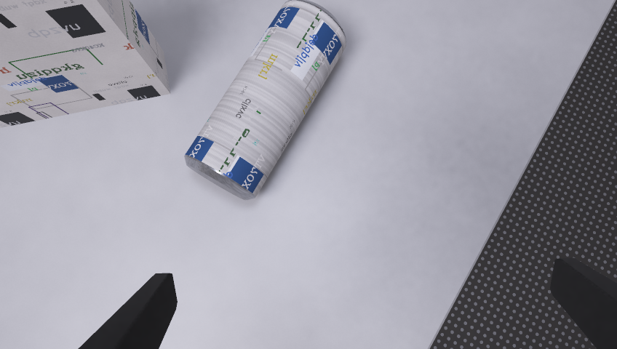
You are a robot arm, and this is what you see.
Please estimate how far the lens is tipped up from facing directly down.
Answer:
12 deg
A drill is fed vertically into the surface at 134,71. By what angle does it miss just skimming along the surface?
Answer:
0 deg
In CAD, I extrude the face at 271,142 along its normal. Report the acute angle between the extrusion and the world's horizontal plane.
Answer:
39 deg
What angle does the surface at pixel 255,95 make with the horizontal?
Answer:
3 deg
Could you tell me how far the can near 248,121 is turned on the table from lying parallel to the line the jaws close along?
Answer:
58 deg
